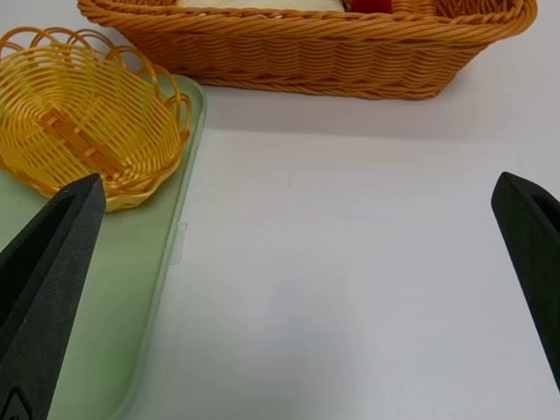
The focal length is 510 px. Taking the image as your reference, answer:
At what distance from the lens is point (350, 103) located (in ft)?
1.28

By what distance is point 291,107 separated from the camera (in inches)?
15.29

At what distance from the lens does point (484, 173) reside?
1.152ft

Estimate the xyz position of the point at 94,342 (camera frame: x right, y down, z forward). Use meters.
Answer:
(-0.104, 0.074, 0.276)

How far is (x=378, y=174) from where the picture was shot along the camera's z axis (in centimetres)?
35.0

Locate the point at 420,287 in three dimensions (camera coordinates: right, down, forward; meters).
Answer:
(0.081, 0.045, 0.299)

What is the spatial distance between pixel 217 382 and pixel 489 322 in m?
0.15

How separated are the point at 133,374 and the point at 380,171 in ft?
0.67

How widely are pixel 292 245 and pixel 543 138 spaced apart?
20.1cm

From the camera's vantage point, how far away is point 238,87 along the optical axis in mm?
396

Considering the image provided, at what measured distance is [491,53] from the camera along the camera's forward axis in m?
0.43

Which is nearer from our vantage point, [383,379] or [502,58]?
[383,379]

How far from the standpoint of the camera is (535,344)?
279mm

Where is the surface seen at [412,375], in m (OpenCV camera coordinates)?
(0.069, 0.087, 0.268)

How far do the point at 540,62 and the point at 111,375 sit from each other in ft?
1.30

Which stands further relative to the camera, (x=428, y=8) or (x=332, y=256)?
(x=428, y=8)

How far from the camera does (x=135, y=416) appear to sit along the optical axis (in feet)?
0.83

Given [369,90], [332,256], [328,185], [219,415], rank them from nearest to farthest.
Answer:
[219,415]
[332,256]
[328,185]
[369,90]

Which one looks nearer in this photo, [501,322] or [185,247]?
[501,322]

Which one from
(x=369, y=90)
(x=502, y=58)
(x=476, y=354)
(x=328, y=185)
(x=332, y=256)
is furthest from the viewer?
(x=502, y=58)

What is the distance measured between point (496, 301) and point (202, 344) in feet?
0.55

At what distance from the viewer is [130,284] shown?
29.8cm

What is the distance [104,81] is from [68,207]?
0.28 m
